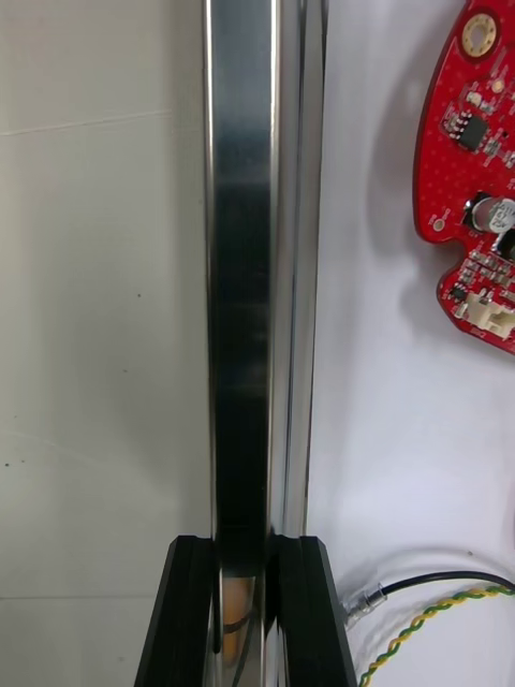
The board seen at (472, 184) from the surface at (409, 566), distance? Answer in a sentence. The board seen at (472, 184) and the surface at (409, 566) sit about 10.3 cm from each other.
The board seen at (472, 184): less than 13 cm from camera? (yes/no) Yes
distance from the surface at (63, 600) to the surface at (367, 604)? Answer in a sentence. distance from the surface at (63, 600) to the surface at (367, 604) is roughly 9.0 cm
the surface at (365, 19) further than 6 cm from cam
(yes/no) Yes
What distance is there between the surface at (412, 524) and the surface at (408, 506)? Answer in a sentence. A straight line from the surface at (412, 524) to the surface at (408, 506) would be 0.6 cm long.
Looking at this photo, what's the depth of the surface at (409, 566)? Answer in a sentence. Seen from the camera, the surface at (409, 566) lies at a depth of 12.0 cm.
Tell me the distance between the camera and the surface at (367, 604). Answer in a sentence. Measured from the camera, the surface at (367, 604) is 12.5 cm away.
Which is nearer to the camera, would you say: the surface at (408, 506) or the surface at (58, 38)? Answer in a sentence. Between the surface at (408, 506) and the surface at (58, 38), the one closer to the camera is the surface at (58, 38).
